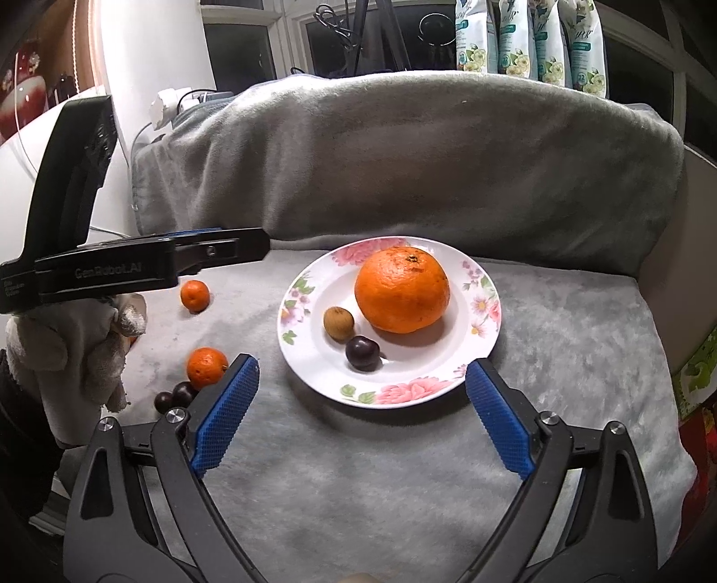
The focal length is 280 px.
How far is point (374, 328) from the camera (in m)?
0.232
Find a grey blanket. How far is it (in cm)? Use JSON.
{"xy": [359, 471], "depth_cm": 14.4}
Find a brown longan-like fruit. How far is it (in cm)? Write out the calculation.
Location: (339, 322)
Edge pixels: (339, 306), (339, 342)
Size in the image = 342 - 306 = 36 px
Physical size: about 2.9 cm
Distance from the camera = focal length * physical size / size in the image = 280 * 2.9 / 36 = 22.6 cm
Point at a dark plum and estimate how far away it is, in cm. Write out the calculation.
Location: (362, 353)
Edge pixels: (346, 356), (380, 351)
Size in the image = sqrt((380 - 346)^2 + (356 - 351)^2) = 34 px
Physical size: about 2.5 cm
Distance from the camera = focal length * physical size / size in the image = 280 * 2.5 / 34 = 20.6 cm
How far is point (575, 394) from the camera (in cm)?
14.8
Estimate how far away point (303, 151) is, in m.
0.259
